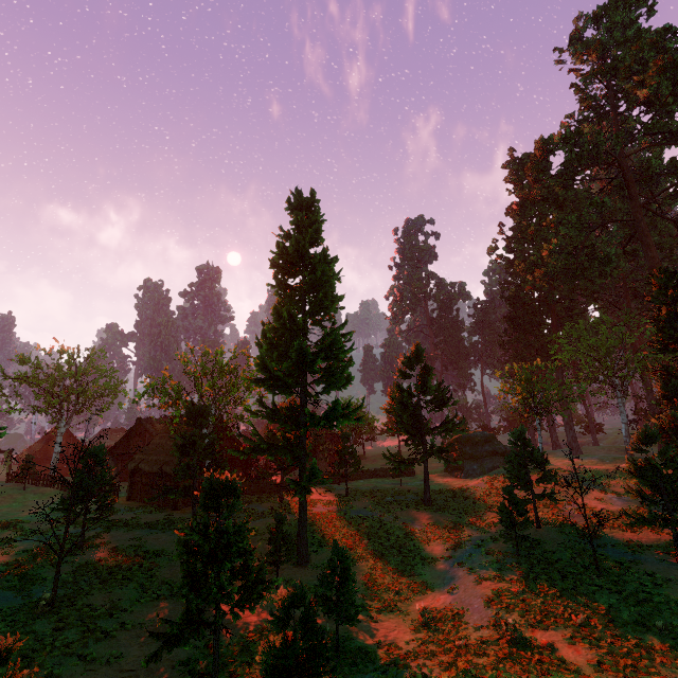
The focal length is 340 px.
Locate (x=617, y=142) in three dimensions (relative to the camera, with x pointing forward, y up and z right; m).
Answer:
(36.16, 20.96, 29.66)

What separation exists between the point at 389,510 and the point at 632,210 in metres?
39.8

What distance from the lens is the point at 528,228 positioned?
45.0 metres

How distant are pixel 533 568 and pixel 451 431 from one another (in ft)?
44.3

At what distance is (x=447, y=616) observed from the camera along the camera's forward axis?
47.8 feet

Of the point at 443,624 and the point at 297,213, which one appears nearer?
the point at 443,624

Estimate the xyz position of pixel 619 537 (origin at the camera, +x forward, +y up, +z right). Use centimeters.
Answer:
(1914, -1122, 1582)

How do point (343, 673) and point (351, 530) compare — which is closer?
point (343, 673)

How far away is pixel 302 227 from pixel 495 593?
2313 cm

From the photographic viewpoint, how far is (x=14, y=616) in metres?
12.9

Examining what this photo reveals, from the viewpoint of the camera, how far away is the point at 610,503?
24344mm

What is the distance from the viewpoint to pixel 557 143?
38.4 metres

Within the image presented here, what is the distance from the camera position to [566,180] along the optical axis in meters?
40.2

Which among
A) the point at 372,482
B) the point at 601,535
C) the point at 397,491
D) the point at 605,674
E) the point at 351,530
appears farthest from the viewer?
the point at 372,482

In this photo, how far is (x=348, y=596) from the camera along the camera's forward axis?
1227 cm

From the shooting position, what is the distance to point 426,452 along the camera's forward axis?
29125 millimetres

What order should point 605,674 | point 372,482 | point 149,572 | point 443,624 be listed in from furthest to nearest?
1. point 372,482
2. point 149,572
3. point 443,624
4. point 605,674

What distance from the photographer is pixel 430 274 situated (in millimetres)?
76562

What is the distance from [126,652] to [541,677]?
1367 cm

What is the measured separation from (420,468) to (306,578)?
1239 inches

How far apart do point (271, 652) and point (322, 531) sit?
1999 cm

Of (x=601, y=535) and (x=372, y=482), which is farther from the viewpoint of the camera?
(x=372, y=482)

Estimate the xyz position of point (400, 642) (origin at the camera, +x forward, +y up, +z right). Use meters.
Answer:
(13.23, -11.85, 2.42)
